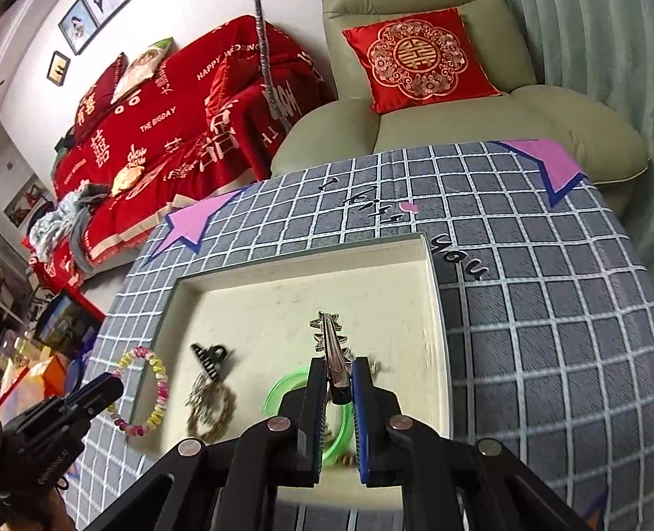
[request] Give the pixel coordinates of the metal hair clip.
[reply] (331, 350)
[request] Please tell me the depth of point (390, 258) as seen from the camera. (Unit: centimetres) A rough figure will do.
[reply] 27 centimetres.
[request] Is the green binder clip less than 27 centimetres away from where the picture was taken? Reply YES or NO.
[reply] No green binder clip in view.
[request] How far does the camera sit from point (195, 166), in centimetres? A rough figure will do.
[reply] 96 centimetres.
